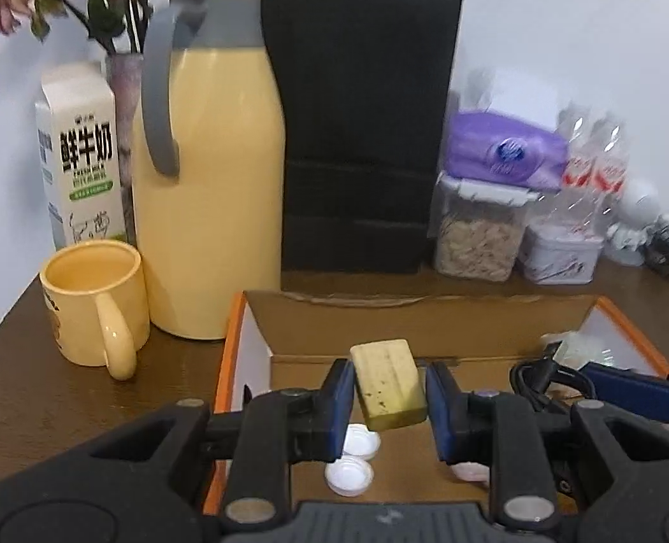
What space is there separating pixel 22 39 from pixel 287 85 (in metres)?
0.410

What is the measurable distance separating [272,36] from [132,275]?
27.6 centimetres

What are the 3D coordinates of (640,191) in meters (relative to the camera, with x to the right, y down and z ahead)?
(0.459, -0.120, 0.605)

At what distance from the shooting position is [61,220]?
0.436 meters

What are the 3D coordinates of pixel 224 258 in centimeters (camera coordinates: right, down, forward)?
(-9.3, -1.1, 39.5)

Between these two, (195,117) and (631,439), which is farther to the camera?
(195,117)

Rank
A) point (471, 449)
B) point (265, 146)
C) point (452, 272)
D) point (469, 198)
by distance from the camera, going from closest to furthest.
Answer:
point (471, 449) → point (265, 146) → point (469, 198) → point (452, 272)

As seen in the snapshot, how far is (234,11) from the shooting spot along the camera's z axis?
0.326 metres

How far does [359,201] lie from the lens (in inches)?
20.82

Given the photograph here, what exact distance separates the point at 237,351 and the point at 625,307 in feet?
1.606

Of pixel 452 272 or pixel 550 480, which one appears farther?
pixel 452 272

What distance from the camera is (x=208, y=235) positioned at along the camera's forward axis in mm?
380

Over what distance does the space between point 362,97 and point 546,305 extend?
0.924 ft

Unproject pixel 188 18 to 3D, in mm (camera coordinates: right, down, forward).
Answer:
(-112, -183, 305)

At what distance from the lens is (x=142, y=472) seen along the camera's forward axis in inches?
2.72

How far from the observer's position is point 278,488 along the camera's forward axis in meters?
0.068

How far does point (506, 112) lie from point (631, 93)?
271 mm

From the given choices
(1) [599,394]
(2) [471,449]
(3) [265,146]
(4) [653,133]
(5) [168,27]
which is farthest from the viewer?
(4) [653,133]

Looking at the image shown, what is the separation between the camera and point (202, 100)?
0.333 meters

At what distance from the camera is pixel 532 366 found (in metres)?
0.193

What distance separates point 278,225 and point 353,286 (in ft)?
0.453

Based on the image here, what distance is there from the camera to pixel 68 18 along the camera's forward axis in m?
0.497

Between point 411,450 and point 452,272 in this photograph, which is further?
point 452,272
